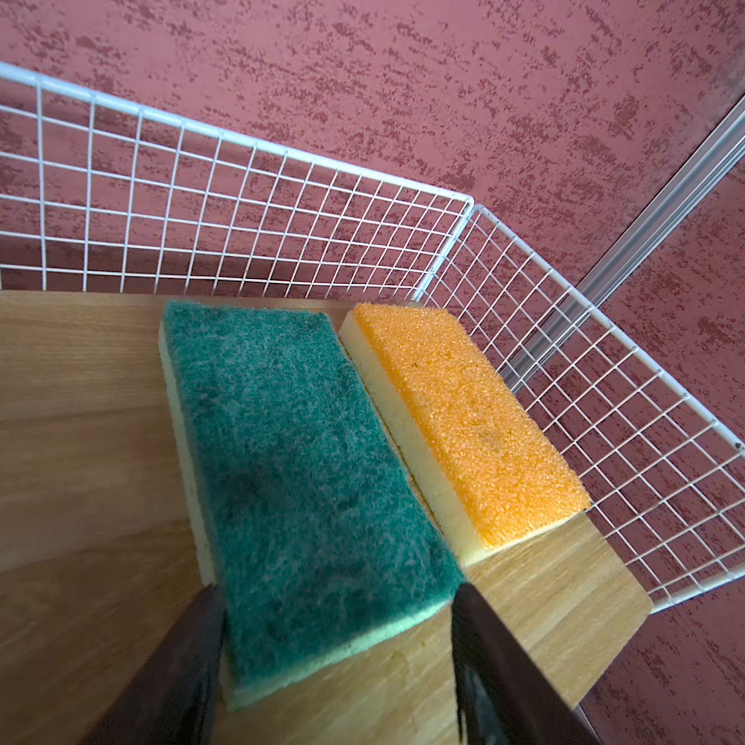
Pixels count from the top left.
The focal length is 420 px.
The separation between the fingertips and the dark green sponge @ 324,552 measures 1.8 cm.
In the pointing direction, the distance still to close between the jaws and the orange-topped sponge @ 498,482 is 6.4 cm.
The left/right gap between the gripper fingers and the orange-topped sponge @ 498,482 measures 6.3 cm right.
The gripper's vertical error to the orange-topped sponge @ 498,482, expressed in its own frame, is 2.1 cm down.
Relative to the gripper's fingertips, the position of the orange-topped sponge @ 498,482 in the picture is higher.
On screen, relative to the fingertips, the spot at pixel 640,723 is lower.
